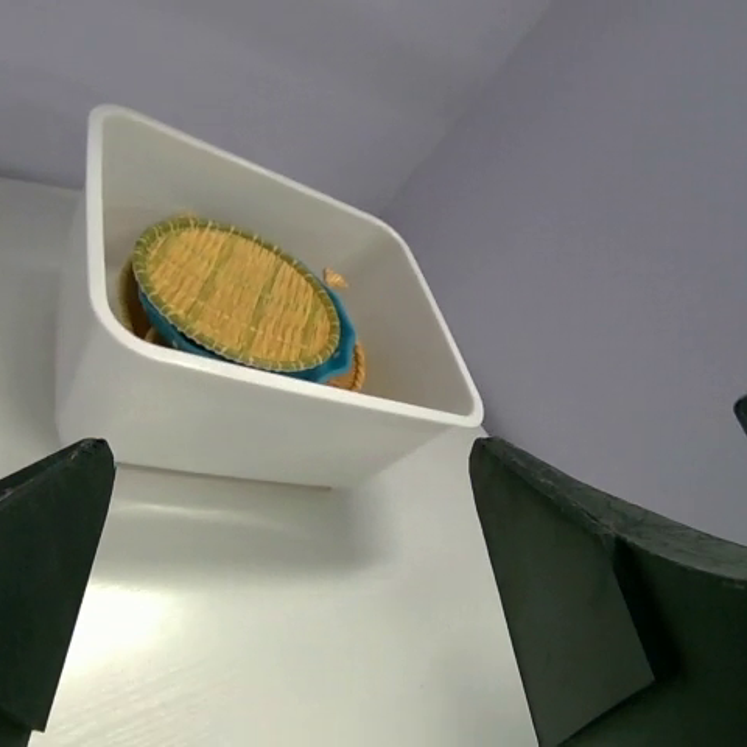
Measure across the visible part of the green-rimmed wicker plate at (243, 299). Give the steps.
Real size ≈ 17.8 cm
Edges: (137, 241), (335, 347)
Apparent size = sqrt((335 - 137)^2 + (347 - 241)^2) = 225 px
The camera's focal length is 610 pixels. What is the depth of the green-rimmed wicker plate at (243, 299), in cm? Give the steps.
Depth = focal length * real size / apparent size = 610 * 17.8 / 225 = 48.3 cm
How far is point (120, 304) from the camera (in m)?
0.471
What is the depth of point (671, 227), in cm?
68.9
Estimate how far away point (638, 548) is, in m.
0.077
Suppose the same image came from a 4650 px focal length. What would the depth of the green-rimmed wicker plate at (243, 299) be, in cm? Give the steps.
Depth = focal length * real size / apparent size = 4650 * 17.8 / 225 = 367.9 cm
